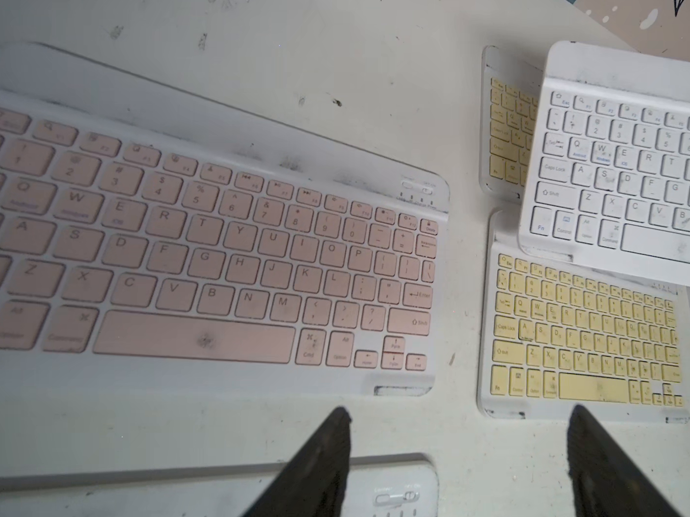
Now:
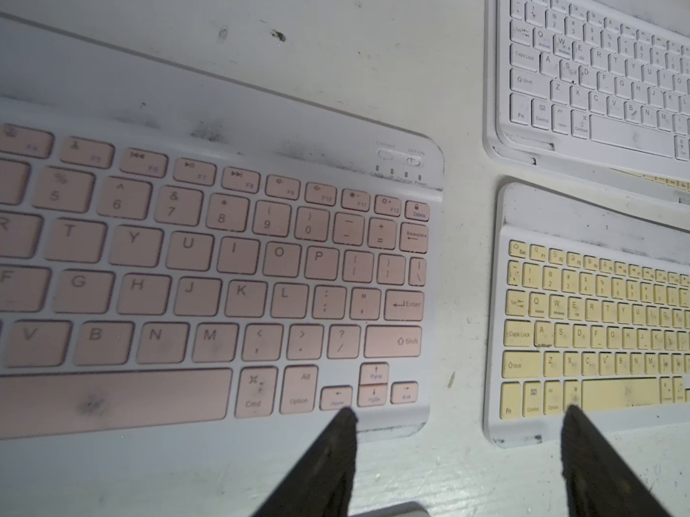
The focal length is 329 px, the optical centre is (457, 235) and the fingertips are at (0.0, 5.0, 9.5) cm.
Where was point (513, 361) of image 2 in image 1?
[501, 348]
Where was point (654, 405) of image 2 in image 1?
[624, 403]
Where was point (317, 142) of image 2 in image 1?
[361, 174]
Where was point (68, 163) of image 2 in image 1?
[205, 179]
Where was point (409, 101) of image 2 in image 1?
[425, 149]
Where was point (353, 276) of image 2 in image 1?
[382, 270]
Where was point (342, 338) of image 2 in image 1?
[372, 314]
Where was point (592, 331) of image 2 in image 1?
[567, 332]
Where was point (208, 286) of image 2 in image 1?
[284, 268]
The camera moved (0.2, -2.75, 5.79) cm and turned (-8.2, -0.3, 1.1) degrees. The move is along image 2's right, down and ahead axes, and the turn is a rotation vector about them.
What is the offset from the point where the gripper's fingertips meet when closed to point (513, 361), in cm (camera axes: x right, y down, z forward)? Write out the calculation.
Same point in image 1: (501, 348)
Lens distortion: small
Corrected for the turn = (501, 348) rotated by (8.2, 0.3, -1.1) degrees = (503, 297)
Parallax in y = 297 − 361 = -64 px
Pixels from centre = 297 − 235 = 62 px
Depth = (focal length × move down − pixels from centre × move ahead) / parallax = (329 × (-2.75) − 62 × 5.79) / (-64) = (-904.75 − 358.98) / (-64) = -1263.73 / (-64) = 19.7 cm
Right of the camera ≈ 3.4 cm
Down from the camera ≈ 7.0 cm
From the fingertips = (right, down, depth) − fingertips = (3.4, 7.0, 19.7) − (0.0, 5.0, 9.5) = (3.4, 2.0, 10.2) cm
Would closing now pinch that exact spot? no
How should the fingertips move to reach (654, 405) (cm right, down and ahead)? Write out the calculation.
Same point in image 1: (624, 403)
Lens distortion: small
Corrected for the turn = (624, 403) rotated by (8.2, 0.3, -1.1) degrees = (619, 345)
Parallax in y = 345 − 405 = -60 px
Pixels from centre = 345 − 235 = 110 px
Depth = (focal length × move down − pixels from centre × move ahead) / parallax = (329 × (-2.75) − 110 × 5.79) / (-60) = (-904.75 − 636.9) / (-60) = -1541.65 / (-60) = 25.7 cm
Right of the camera ≈ 15.5 cm
Down from the camera ≈ 12.4 cm
From the fingertips = (right, down, depth) − fingertips = (15.5, 12.4, 25.7) − (0.0, 5.0, 9.5) = (15.5, 7.4, 16.2) cm
Would closing now pinch that exact spot? no
